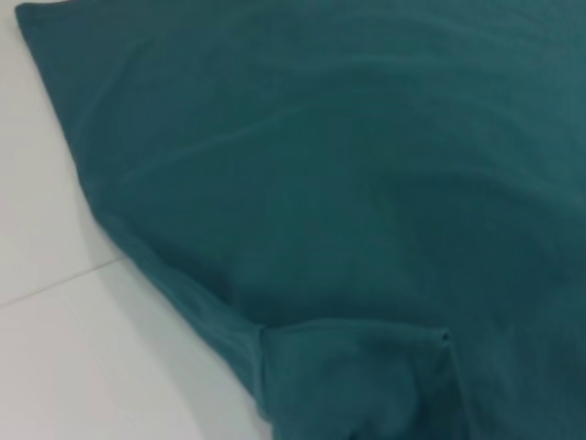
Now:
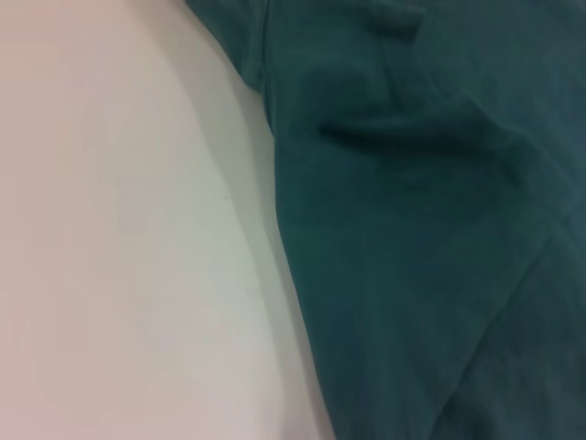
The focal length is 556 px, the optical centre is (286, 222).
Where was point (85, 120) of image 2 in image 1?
out of view
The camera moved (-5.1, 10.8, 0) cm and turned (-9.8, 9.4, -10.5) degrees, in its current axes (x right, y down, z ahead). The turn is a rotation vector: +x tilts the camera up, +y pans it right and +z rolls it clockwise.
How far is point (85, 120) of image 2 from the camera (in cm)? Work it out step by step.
In image 1: out of view, so can't triangulate
Depth by eye ≈ 25.9 cm
